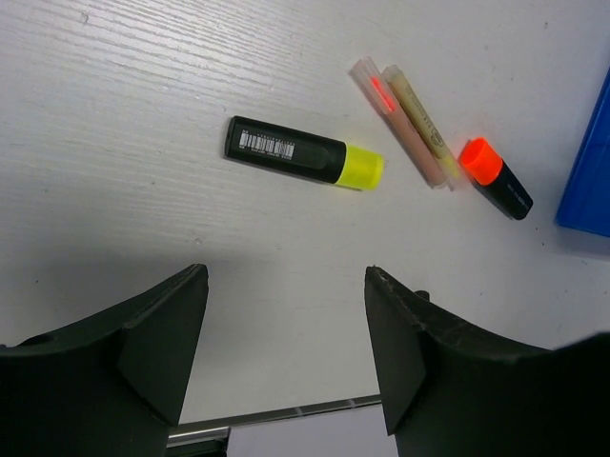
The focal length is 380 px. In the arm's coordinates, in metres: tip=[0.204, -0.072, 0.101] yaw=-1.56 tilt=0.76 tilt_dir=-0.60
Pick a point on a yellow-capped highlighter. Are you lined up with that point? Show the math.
Yellow-capped highlighter: pixel (265, 145)
Going straight down, the gripper lands at: (218, 221)
Error right in the image ≈ 0.026 m
Error up in the image ≈ 0.046 m
Image right, in the arm's axes = (cos(yaw), sin(yaw)) = (cos(-1.56), sin(-1.56)) = (0.011, -1.000)
Image up, in the arm's axes = (-sin(yaw), cos(yaw)) = (1.000, 0.011)
Move = error right × image right + error up × image up = 0.026 × (0.011, -1.000) + 0.046 × (1.000, 0.011) = (0.046, -0.025) m
Goal = tip + move = (0.204, -0.072) + (0.046, -0.025) = (0.250, -0.097) m
Distance to move = √(0.046² + (-0.025)²) = 0.052 m
Lined up (within 0.02 m)? 0.052 ≥ 0.02, so no
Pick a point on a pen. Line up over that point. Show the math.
Pen: pixel (365, 71)
Going straight down, the gripper lands at: (218, 221)
Error right in the image ≈ 0.097 m
Error up in the image ≈ 0.089 m
Image right, in the arm's axes = (cos(yaw), sin(yaw)) = (cos(-1.56), sin(-1.56)) = (0.011, -1.000)
Image up, in the arm's axes = (-sin(yaw), cos(yaw)) = (1.000, 0.011)
Move = error right × image right + error up × image up = 0.097 × (0.011, -1.000) + 0.089 × (1.000, 0.011) = (0.090, -0.096) m
Goal = tip + move = (0.204, -0.072) + (0.090, -0.096) = (0.294, -0.168) m
Distance to move = √(0.090² + (-0.096)²) = 0.132 m
Lined up before moving (within 0.02 m)? 0.132 ≥ 0.02, so no
